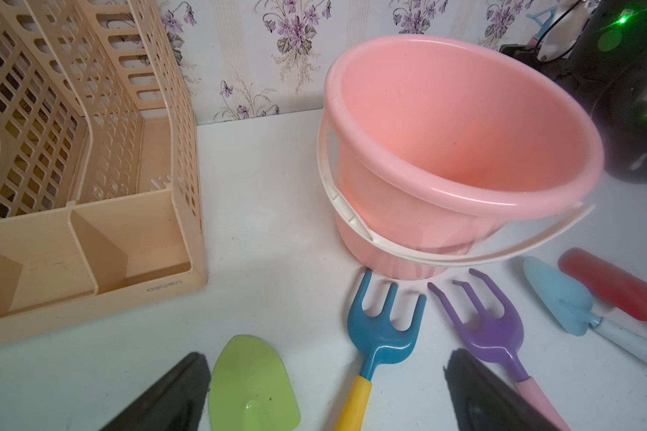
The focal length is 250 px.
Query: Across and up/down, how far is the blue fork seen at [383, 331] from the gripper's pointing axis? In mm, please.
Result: right 54, down 121
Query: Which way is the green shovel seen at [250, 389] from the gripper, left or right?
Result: left
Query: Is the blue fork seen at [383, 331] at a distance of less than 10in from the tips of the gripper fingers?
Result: Yes.
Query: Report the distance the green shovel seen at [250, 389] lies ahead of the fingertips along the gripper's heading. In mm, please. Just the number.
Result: 77
